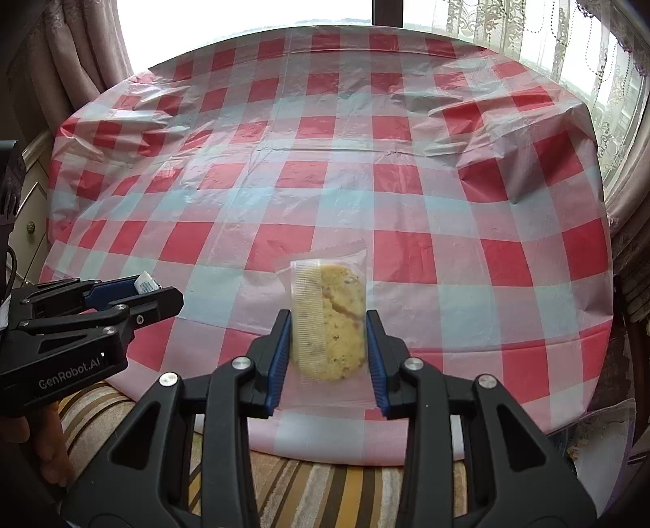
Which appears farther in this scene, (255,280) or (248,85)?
(248,85)

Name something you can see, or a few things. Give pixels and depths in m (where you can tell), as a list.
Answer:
- yellow cookie (330, 321): 0.113 m
- striped cushion (325, 487)
- white snack (147, 282): 0.135 m

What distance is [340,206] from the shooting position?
25.5 centimetres

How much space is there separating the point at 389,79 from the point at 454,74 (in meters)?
0.12

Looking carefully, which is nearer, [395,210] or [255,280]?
[255,280]

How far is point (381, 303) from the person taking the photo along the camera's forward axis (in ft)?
0.63

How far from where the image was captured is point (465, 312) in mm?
181

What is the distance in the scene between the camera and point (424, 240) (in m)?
0.23

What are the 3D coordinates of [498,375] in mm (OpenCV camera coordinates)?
(133, 97, 146)

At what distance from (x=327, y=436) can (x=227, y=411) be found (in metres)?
0.11

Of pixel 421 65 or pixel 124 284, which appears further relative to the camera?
pixel 421 65

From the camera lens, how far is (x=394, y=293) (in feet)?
0.64

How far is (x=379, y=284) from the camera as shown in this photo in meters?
0.20

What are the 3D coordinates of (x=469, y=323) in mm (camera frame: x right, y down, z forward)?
(114, 58, 175)

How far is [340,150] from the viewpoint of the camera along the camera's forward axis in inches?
12.34

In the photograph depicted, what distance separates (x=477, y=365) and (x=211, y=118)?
21.31 inches

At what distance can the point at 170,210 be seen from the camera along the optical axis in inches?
10.68

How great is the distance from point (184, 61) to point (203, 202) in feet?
1.48
